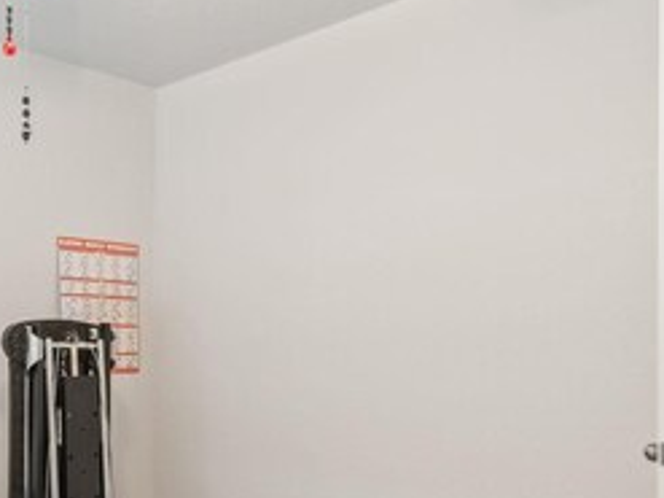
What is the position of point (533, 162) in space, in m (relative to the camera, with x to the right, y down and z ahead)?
(0.63, -0.26, 2.82)

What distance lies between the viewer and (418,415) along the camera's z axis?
302cm

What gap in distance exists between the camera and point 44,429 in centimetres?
301

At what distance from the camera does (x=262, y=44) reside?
364 centimetres

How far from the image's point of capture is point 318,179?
344cm

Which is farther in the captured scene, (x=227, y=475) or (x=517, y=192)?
(x=227, y=475)

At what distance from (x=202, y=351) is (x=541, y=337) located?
1659mm

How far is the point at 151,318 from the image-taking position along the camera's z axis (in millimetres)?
3995

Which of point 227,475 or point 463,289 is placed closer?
point 463,289

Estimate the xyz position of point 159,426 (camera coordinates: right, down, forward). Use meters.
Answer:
(-0.83, 0.86, 3.93)

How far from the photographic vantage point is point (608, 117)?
8.80 feet

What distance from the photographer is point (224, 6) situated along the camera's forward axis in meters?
3.25

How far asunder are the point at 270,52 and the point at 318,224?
80 cm

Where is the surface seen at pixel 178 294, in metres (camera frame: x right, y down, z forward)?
(-0.73, 0.22, 3.93)

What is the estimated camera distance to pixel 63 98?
3751 millimetres

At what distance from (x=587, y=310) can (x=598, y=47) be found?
0.80 m

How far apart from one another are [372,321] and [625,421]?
100cm

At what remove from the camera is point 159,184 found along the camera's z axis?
410cm

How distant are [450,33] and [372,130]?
1.43ft

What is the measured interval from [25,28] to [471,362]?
218 cm
